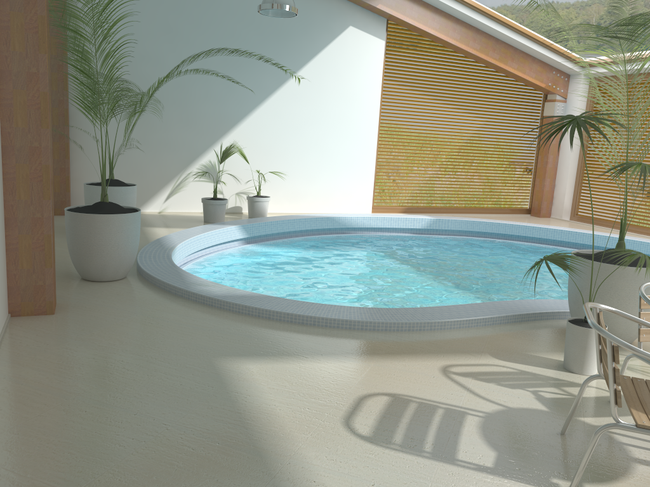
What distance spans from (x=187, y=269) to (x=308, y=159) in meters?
4.18

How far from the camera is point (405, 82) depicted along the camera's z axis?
1134 cm

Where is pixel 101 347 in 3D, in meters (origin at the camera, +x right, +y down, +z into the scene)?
(-1.45, 0.67, 3.64)

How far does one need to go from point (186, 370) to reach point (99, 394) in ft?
1.73

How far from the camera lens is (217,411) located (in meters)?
2.90

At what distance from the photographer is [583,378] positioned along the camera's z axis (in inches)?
143

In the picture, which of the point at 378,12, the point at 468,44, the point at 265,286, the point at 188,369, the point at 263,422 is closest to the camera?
the point at 263,422

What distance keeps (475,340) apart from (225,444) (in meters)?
2.27

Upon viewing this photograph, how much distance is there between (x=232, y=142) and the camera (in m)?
9.77

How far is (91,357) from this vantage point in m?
3.48

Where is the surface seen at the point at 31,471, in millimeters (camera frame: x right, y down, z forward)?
(-1206, 937, 2312)

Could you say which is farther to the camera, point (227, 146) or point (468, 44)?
point (468, 44)

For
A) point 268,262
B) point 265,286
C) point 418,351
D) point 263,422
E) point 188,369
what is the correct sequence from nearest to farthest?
point 263,422, point 188,369, point 418,351, point 265,286, point 268,262

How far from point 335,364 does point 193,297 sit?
1.66m

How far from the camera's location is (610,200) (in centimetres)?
1157

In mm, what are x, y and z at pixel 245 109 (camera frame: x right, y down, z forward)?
(-1368, -2324, 9743)

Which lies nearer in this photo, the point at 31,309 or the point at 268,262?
the point at 31,309

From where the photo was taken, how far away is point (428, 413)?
304 cm

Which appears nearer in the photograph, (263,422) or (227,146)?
(263,422)

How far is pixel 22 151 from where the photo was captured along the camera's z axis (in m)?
3.91

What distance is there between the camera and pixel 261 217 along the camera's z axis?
9601mm

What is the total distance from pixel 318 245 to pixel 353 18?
4327 millimetres

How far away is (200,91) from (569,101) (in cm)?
770
